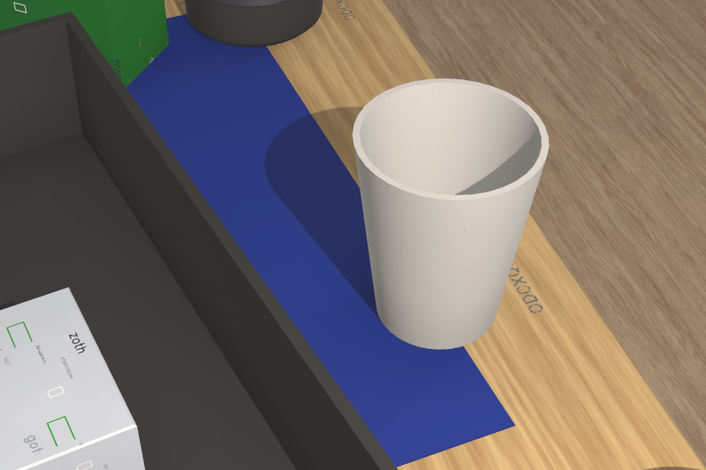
Q1. Under 0.3 m from the camera, the spot at (392,328)? Return JSON.
A1. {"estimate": false}

Q2. Estimate depth: the spot at (447,96). (Unit: m) Return JSON.
A2. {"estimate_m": 0.516}

Q3. Is the spot at (87,69) nearer to the point the photo was taken from than the cup near (439,236)? Return JSON.
A3. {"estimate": false}

Q4. How far is the spot at (519,130) from where the picture was taken, in m? Return JSON.
A4. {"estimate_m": 0.505}

Q5. The spot at (421,34) closer than 1 m to the lens? Return JSON.
A5. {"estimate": false}

Q6. What's the z-distance of the spot at (402,239) from the camera, in m? Return JSON.
A6. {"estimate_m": 0.483}

Q7. How far away does the spot at (554,355) sit from the point where this was shot, in m? Return JSON.
A7. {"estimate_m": 0.532}

